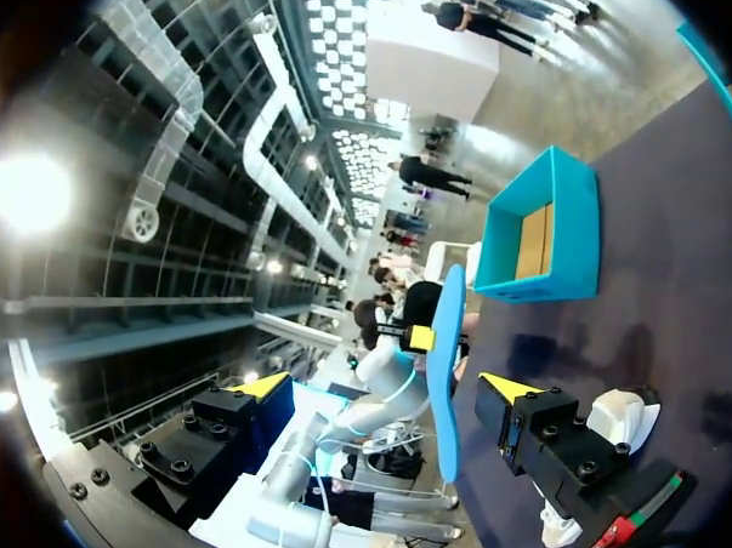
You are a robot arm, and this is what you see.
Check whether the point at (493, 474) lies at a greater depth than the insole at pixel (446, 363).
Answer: yes
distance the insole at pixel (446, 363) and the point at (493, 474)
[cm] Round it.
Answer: 54 centimetres
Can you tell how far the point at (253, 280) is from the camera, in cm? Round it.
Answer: 725 centimetres
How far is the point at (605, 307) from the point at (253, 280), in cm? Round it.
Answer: 794 centimetres
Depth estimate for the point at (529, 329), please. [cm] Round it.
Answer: 55 centimetres
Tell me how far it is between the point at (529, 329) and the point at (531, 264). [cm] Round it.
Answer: 19 centimetres
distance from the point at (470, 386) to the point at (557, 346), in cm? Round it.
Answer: 45 centimetres
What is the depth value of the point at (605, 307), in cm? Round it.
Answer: 31 centimetres
